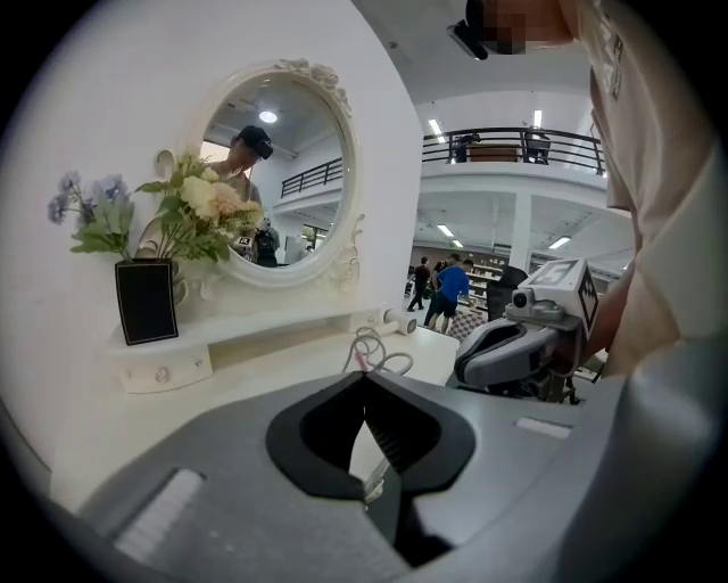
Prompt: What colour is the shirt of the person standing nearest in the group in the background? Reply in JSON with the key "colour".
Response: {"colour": "blue"}

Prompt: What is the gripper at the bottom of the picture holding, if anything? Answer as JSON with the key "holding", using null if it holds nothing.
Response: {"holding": null}

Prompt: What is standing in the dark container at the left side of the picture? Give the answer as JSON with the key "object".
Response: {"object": "flowers"}

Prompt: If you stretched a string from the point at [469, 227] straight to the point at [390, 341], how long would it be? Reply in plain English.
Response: The direct distance between the point at [469, 227] and the point at [390, 341] works out to 201.4 inches.

